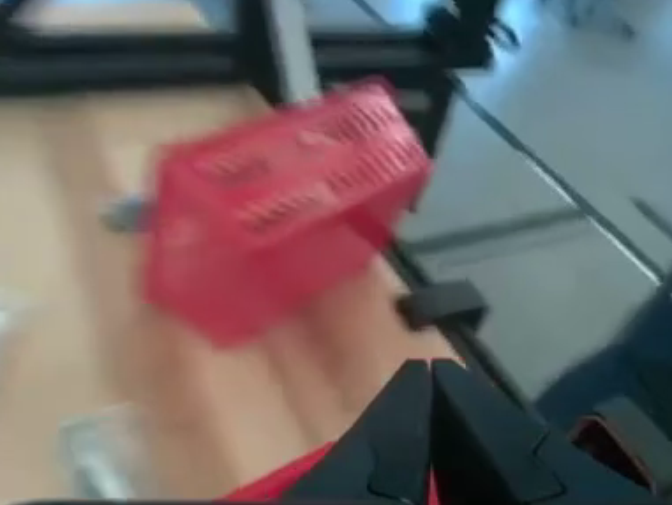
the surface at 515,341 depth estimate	1.52 m
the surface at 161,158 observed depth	0.25 m
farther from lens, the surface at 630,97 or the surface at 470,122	The surface at 630,97
